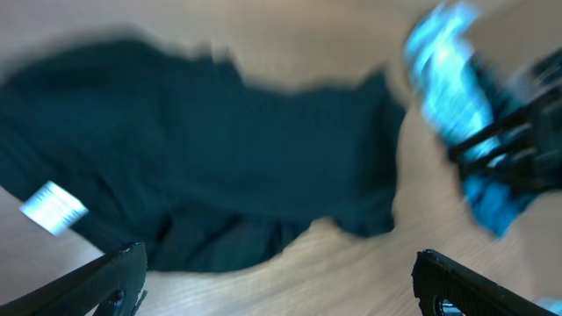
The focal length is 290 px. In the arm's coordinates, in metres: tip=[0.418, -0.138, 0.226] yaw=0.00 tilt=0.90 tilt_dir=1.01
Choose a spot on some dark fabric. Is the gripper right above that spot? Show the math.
Dark fabric: pixel (205, 161)
Where the gripper would land: (153, 243)
Error right in the image ≈ 0.041 m
Error up in the image ≈ 0.085 m
Image right, in the arm's axes = (cos(yaw), sin(yaw)) = (cos(0.00), sin(0.00)) = (1.000, 0.000)
Image up, in the arm's axes = (-sin(yaw), cos(yaw)) = (0.000, 1.000)
Move = error right · image right + error up · image up = 0.041 · (1.000, 0.000) + 0.085 · (0.000, 1.000) = (0.041, 0.085) m
Goal = tip + move = (0.418, -0.138) + (0.041, 0.085) = (0.459, -0.053) m
Distance to move = √(0.041² + 0.085²) = 0.094 m
Lined up (within 0.02 m)? 0.094 ≥ 0.02, so no
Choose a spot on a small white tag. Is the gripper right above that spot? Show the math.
Small white tag: pixel (54, 209)
Where the gripper would land: (153, 243)
Error right in the image ≈ -0.083 m
Error up in the image ≈ 0.028 m
Image right, in the arm's axes = (cos(yaw), sin(yaw)) = (cos(0.00), sin(0.00)) = (1.000, 0.000)
Image up, in the arm's axes = (-sin(yaw), cos(yaw)) = (0.000, 1.000)
Move = error right · image right + error up · image up = -0.083 · (1.000, 0.000) + 0.028 · (0.000, 1.000) = (-0.083, 0.028) m
Goal = tip + move = (0.418, -0.138) + (-0.083, 0.028) = (0.335, -0.110) m
Distance to move = √((-0.083)² + 0.028²) = 0.088 m
Lined up (within 0.02 m)? 0.088 ≥ 0.02, so no
